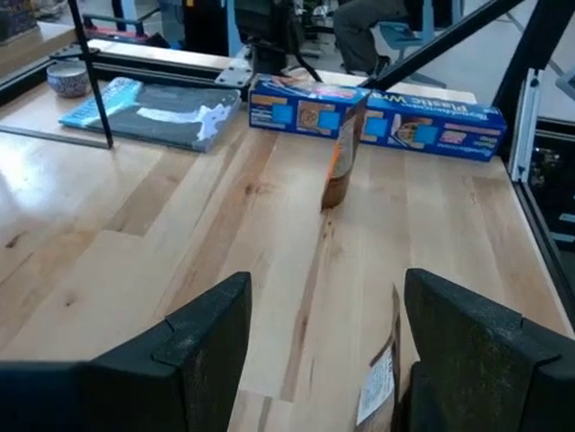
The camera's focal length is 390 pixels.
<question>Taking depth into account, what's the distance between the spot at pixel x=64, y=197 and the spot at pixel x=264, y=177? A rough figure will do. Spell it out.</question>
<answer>Twenty-three centimetres</answer>
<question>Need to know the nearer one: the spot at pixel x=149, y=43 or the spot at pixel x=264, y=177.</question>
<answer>The spot at pixel x=264, y=177</answer>
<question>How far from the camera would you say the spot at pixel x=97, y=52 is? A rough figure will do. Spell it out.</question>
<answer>Seventy-one centimetres</answer>
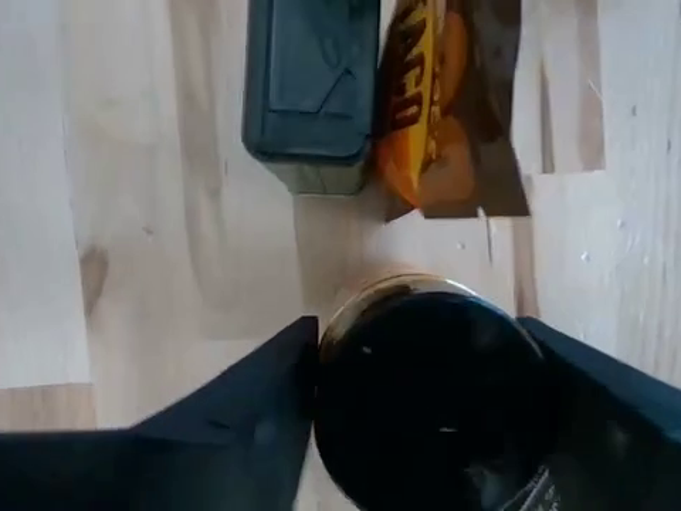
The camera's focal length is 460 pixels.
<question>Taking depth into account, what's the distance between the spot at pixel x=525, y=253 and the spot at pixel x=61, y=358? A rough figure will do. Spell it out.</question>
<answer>Twenty centimetres</answer>
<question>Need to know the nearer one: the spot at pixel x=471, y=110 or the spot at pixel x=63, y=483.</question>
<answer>The spot at pixel x=63, y=483</answer>
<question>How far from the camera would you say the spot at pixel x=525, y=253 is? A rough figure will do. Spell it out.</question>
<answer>Nineteen centimetres</answer>
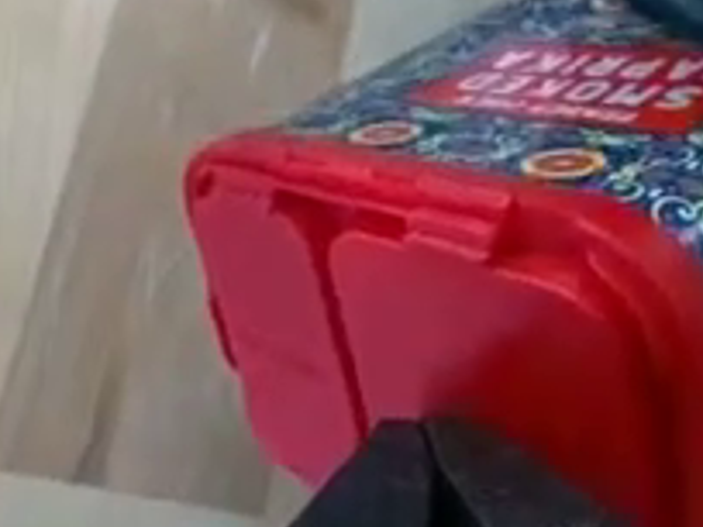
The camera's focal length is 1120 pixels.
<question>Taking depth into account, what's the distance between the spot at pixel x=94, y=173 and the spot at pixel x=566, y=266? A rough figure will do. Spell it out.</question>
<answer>Twelve centimetres</answer>
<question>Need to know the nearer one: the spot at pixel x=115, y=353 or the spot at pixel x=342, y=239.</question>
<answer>The spot at pixel x=342, y=239</answer>
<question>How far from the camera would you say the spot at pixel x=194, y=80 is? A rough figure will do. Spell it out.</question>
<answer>Twenty centimetres</answer>
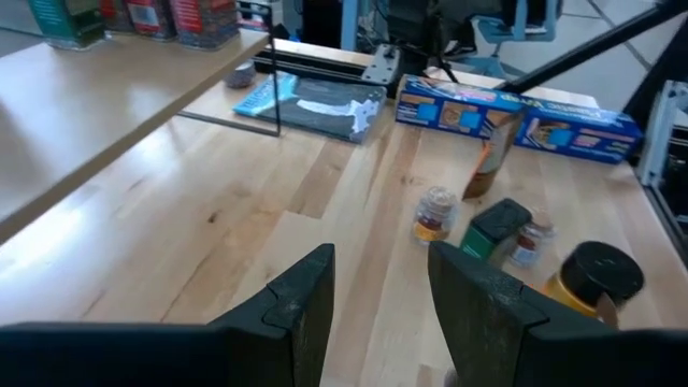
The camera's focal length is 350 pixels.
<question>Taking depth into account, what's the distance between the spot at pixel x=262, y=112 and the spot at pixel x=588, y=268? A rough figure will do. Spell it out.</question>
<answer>Forty-seven centimetres</answer>
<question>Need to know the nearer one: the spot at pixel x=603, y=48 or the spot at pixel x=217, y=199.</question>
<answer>The spot at pixel x=217, y=199</answer>
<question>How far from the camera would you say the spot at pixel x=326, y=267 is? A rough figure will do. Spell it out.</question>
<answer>Eight centimetres</answer>
